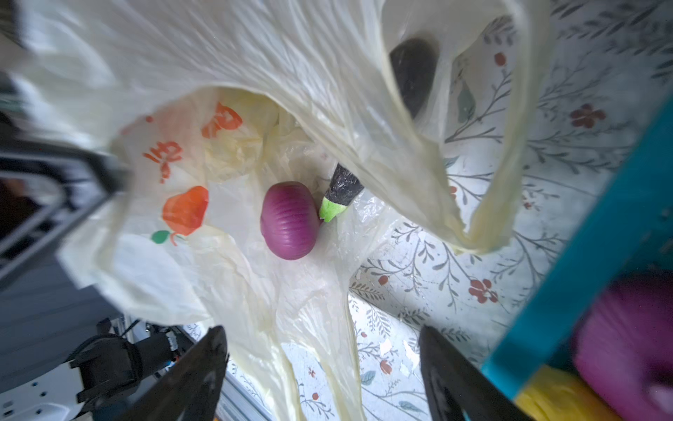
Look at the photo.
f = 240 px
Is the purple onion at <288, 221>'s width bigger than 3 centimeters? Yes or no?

yes

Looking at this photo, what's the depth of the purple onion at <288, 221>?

8.0 inches

